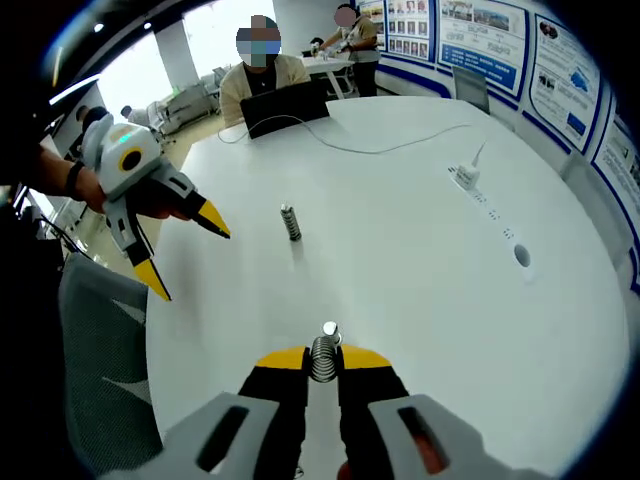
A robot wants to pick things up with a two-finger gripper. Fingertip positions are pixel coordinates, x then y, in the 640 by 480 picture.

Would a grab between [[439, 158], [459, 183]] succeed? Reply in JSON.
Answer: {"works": false, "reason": "slips"}

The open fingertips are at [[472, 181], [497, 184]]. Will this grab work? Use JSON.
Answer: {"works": false, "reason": "finger_hits_object"}

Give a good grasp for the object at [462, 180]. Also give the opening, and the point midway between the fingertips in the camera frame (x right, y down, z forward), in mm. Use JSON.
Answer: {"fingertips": [[458, 162], [482, 189]], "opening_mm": 76, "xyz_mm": [264, -131, 297]}

